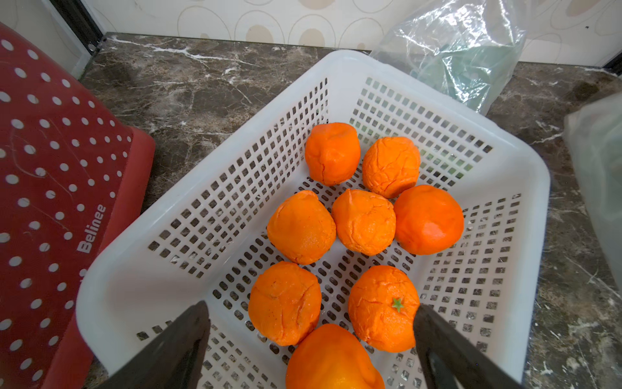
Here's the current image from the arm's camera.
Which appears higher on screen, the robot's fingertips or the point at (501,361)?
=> The robot's fingertips.
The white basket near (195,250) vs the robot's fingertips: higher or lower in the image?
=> Higher.
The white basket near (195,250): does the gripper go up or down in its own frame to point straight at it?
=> Down.
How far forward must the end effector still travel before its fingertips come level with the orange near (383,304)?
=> 6.5 centimetres.
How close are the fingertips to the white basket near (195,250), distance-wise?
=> 15.5 centimetres.
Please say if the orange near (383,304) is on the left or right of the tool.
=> Right.
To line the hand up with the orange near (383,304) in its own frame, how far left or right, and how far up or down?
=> 6.5 centimetres to the right, 7.8 centimetres down.
